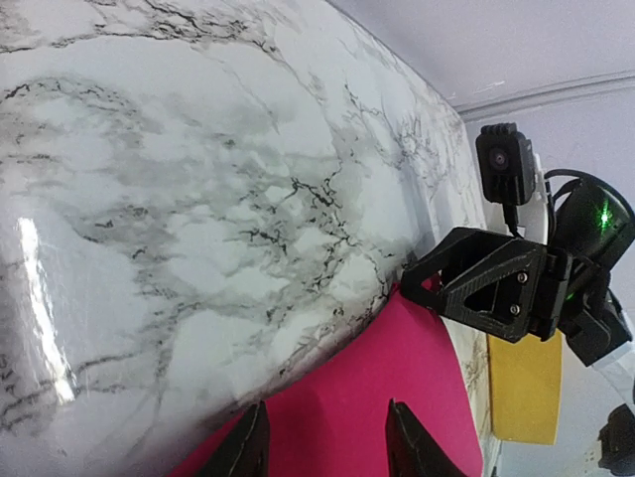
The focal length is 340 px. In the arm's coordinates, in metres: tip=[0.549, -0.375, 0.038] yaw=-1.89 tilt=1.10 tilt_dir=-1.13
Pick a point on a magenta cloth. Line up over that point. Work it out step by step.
Magenta cloth: pixel (327, 419)
Spot straight below the gripper: (283, 410)
Offset right in the picture: about 0.019 m
Offset up in the picture: about -0.007 m
Picture right, in the arm's axes = (cos(yaw), sin(yaw)) = (cos(-1.89), sin(-1.89)) = (-0.314, -0.949)
Picture up, in the arm's axes = (-sin(yaw), cos(yaw)) = (0.949, -0.314)
Move = offset right * picture right + offset up * picture up = 0.019 * (-0.314, -0.949) + (-0.007) * (0.949, -0.314) = (-0.013, -0.016) m
Target = tip + move = (0.549, -0.375) + (-0.013, -0.016) = (0.536, -0.391) m
Length of the move = sqrt((-0.013)^2 + (-0.016)^2) = 0.021 m
Lined up before the move (within 0.02 m)? 0.021 >= 0.02, so no
